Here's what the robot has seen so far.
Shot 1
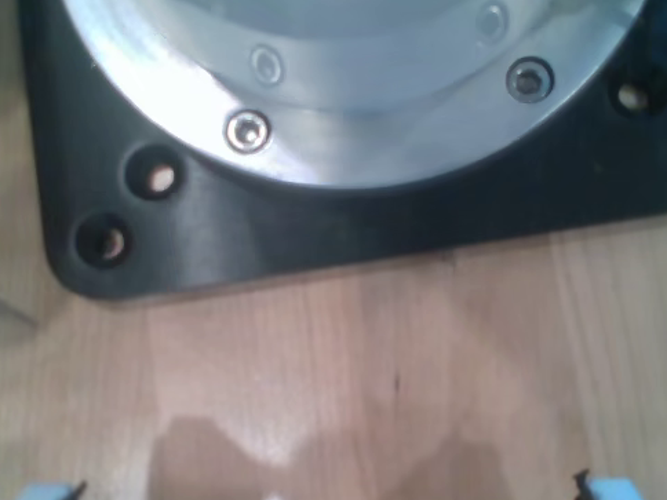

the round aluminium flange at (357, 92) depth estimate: 0.123 m
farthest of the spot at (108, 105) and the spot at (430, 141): the spot at (108, 105)
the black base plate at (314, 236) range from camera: 0.170 m
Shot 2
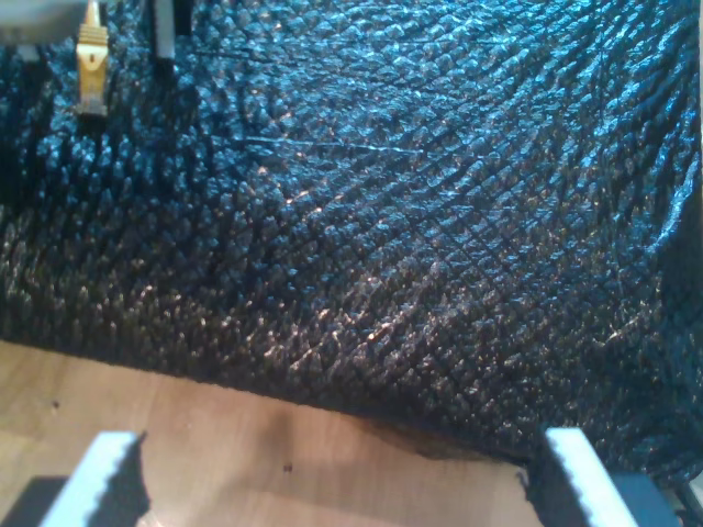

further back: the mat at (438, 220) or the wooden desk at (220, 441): the wooden desk
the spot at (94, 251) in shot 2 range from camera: 0.246 m
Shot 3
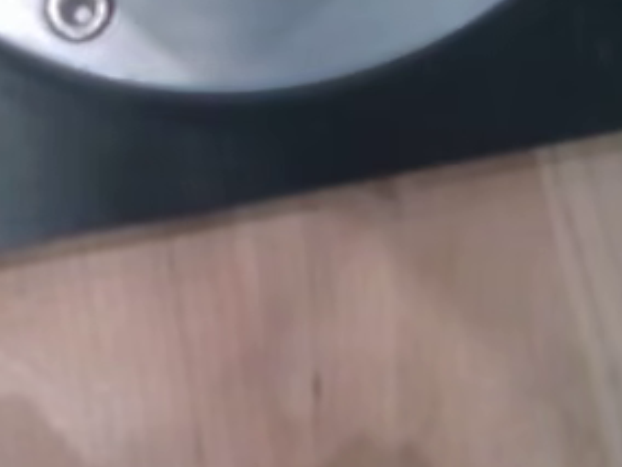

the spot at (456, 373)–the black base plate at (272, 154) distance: 0.040 m
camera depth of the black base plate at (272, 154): 0.162 m
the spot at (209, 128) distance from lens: 0.162 m
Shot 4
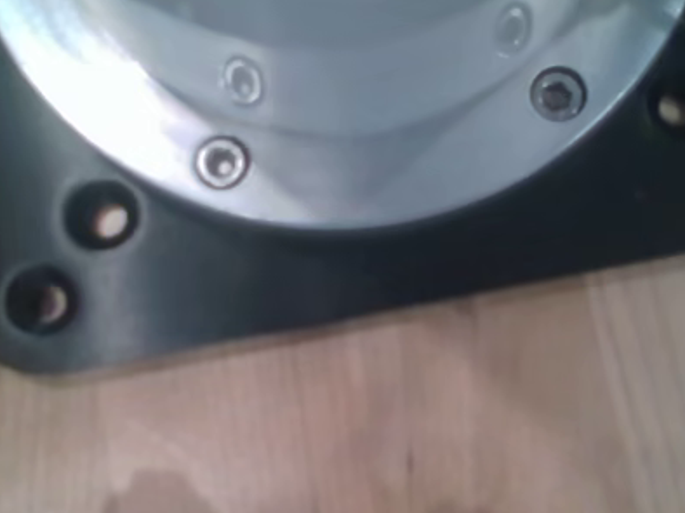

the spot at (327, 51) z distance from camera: 0.107 m
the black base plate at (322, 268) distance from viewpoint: 0.166 m
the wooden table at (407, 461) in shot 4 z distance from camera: 0.174 m
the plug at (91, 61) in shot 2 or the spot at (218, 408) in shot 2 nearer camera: the plug at (91, 61) in shot 2
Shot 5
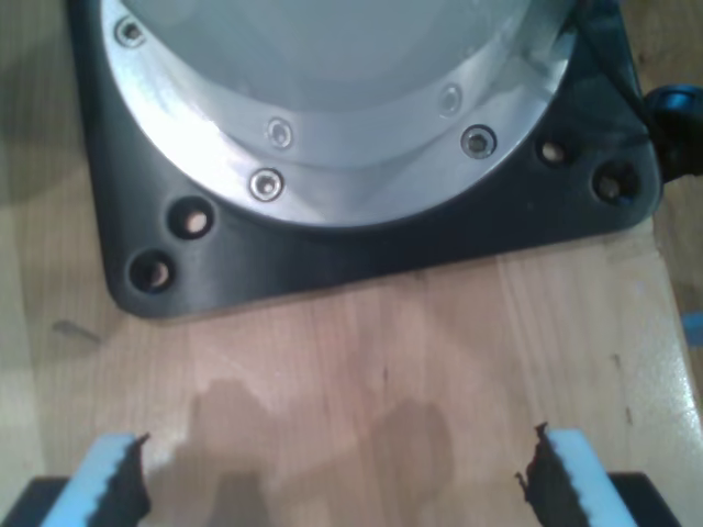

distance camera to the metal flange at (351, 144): 0.120 m
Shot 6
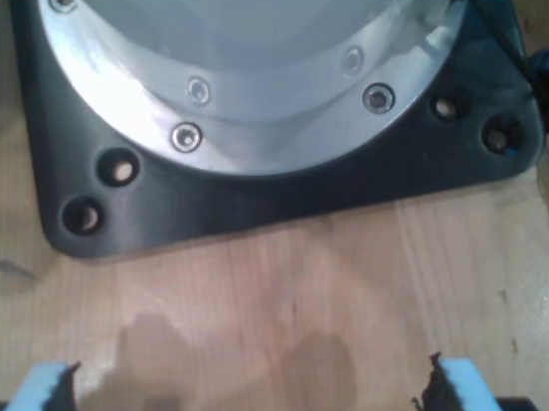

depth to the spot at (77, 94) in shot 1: 0.178 m
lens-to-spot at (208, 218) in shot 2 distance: 0.255 m
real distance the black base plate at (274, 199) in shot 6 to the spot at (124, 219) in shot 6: 0.046 m
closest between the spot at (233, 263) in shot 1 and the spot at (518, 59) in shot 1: the spot at (518, 59) in shot 1
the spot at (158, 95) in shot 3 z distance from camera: 0.161 m
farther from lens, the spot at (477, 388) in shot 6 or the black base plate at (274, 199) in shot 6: the black base plate at (274, 199) in shot 6
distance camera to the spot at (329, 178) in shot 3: 0.173 m
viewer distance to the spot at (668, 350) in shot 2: 0.259 m
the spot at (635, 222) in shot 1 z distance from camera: 0.167 m
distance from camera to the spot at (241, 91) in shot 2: 0.284 m
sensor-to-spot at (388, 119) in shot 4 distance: 0.131 m
